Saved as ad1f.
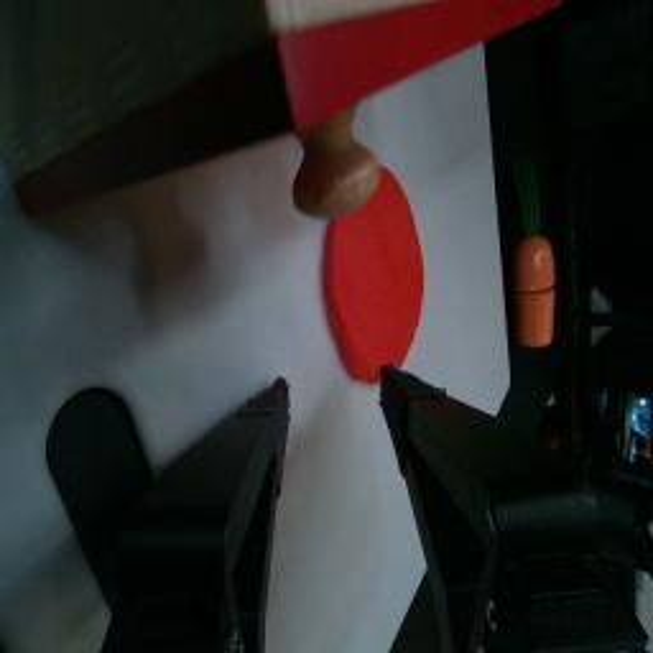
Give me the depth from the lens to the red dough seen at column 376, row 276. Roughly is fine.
about 186 mm
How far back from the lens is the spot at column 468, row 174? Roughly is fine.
about 289 mm
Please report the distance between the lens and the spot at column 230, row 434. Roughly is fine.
about 102 mm
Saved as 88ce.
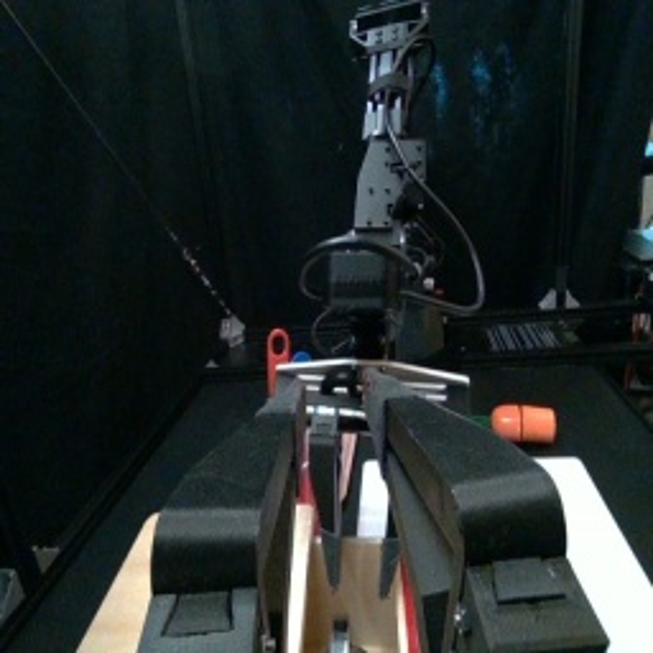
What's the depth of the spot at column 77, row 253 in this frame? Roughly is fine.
about 527 mm
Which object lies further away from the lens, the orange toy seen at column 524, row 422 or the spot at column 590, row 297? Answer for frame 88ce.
the spot at column 590, row 297
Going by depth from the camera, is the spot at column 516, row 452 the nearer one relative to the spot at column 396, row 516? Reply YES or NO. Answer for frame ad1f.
YES
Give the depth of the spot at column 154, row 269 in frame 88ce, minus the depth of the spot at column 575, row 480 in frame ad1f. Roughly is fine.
613 mm
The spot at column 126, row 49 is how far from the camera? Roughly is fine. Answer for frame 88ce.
about 647 mm
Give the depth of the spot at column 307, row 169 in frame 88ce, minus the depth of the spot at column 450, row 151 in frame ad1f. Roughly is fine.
613 mm
